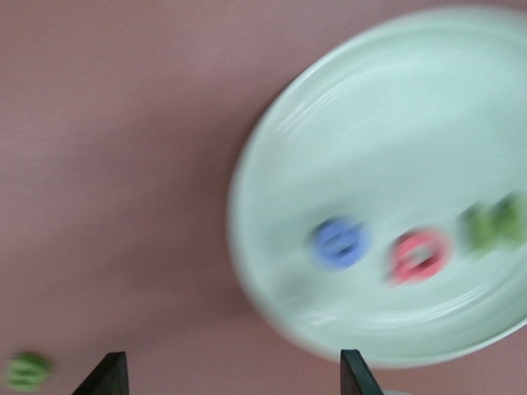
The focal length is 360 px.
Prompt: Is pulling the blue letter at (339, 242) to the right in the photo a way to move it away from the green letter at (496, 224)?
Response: no

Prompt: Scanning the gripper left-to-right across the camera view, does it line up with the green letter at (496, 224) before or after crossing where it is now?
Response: after

